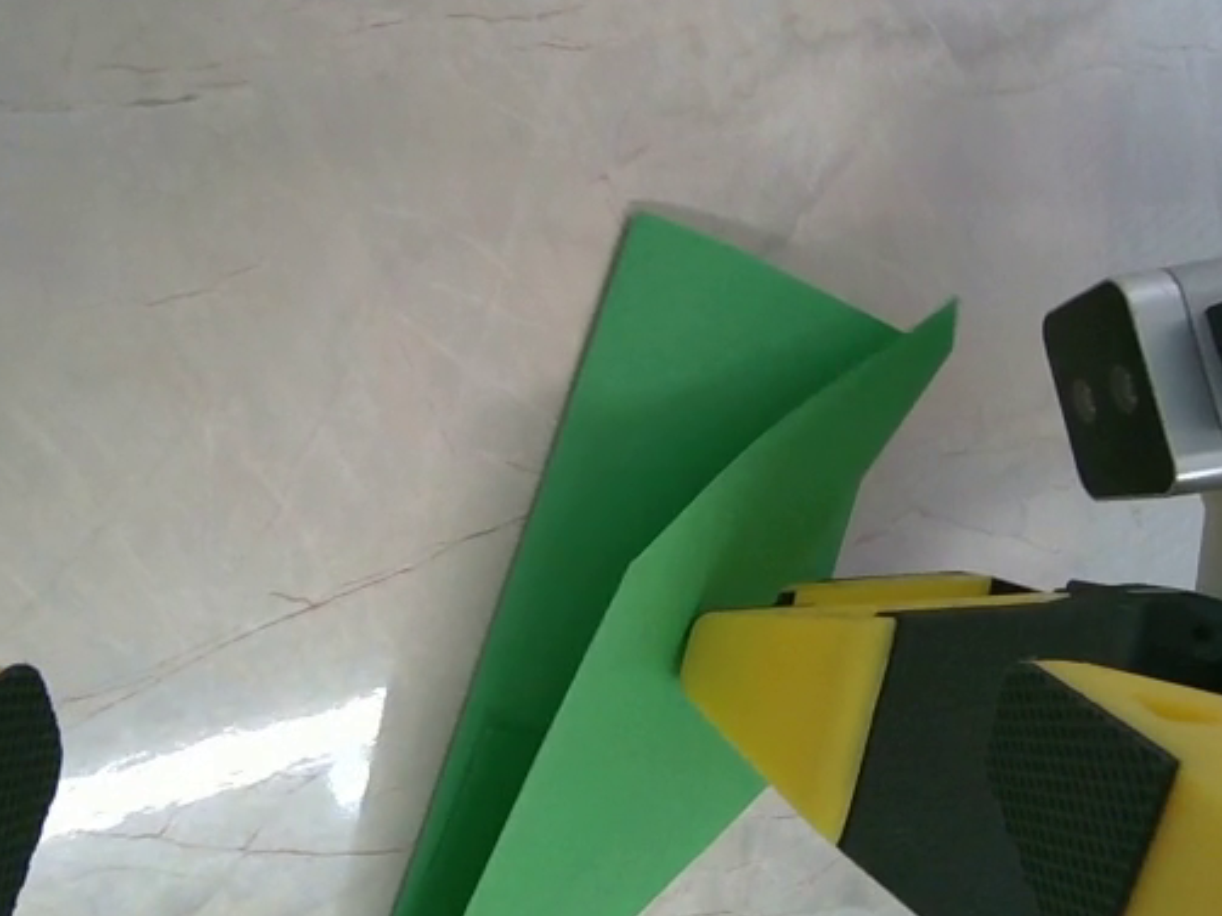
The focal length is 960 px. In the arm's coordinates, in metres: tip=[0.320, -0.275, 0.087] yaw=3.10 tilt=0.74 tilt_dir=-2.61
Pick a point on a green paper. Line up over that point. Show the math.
Green paper: at (737, 399)
Where the gripper would land: (248, 557)
Gap right in the picture: about 0.103 m
Gap up in the picture: about 0.016 m
Picture right, in the arm's axes = (cos(yaw), sin(yaw)) = (cos(3.10), sin(3.10)) = (-0.999, 0.042)
Picture up, in the arm's axes = (-sin(yaw), cos(yaw)) = (-0.042, -0.999)
Move = gap right * picture right + gap up * picture up = 0.103 * (-0.999, 0.042) + 0.016 * (-0.042, -0.999) = (-0.104, -0.012) m
New position = tip + move = (0.320, -0.275) + (-0.104, -0.012) = (0.216, -0.287) m
Distance to move = sqrt((-0.104)^2 + (-0.012)^2) = 0.105 m
Already lined up (within 0.02 m)? 0.105 >= 0.02, so no
